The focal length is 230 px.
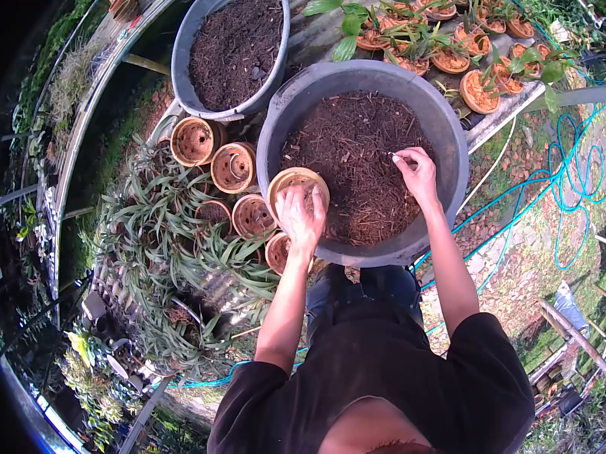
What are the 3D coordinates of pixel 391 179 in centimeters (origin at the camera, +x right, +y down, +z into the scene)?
(21.7, -12.1, 54.4)

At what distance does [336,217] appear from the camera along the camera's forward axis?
1.999ft

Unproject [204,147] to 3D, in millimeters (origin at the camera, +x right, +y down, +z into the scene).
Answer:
(-319, -252, 667)

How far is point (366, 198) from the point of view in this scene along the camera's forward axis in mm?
570

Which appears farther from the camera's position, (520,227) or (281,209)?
(520,227)

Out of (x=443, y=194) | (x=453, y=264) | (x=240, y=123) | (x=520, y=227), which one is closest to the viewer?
(x=453, y=264)

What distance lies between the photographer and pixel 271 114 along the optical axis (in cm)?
53.3

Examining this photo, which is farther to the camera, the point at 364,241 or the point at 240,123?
the point at 240,123

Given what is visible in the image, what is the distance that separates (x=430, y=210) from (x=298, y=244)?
0.276 m

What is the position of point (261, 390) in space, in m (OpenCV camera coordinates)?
(-0.065, 0.222, 0.260)

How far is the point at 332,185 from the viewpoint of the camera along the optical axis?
1.889 ft

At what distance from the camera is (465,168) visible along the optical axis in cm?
47.2

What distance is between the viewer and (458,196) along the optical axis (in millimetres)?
490

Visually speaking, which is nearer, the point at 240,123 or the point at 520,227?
the point at 240,123

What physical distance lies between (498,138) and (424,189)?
1271mm

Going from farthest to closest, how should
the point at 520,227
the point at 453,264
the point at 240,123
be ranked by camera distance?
1. the point at 520,227
2. the point at 240,123
3. the point at 453,264

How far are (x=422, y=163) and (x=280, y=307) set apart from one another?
0.412 m

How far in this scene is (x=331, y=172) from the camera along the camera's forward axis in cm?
57.0

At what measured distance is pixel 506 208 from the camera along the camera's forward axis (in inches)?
43.63

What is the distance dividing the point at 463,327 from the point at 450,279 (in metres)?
0.112

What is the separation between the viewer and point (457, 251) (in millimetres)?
381

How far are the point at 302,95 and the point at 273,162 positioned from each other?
19.5 cm

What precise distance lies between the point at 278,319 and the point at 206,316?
27.95 inches
